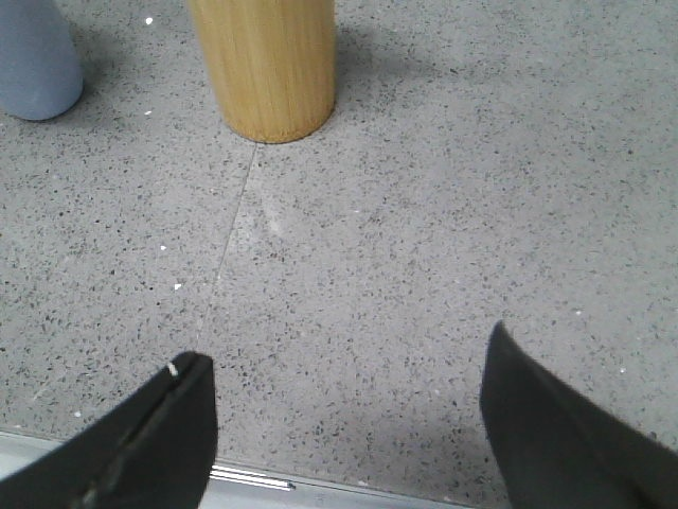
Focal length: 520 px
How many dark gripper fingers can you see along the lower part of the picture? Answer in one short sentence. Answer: There are two dark gripper fingers in view.
How far does the camera sit from the spot at (261,223)? Report lengths in centimeters. Reply in plain English. Answer: 31.4 centimetres, roughly.
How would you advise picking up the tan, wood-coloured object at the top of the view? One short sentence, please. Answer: Close the fingers gently on opposite sides of it and lift it straight up so it doesn't tip over.
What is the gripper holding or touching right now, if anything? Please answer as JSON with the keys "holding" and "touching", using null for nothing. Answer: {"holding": null, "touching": null}
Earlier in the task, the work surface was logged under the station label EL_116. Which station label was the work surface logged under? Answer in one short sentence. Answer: The work surface was logged under the station label EL_116.
How far does the camera sit from the cylinder seen at (269,65)? Report lengths in centimeters. Reply in plain English. Answer: The depth is 28.4 centimetres.
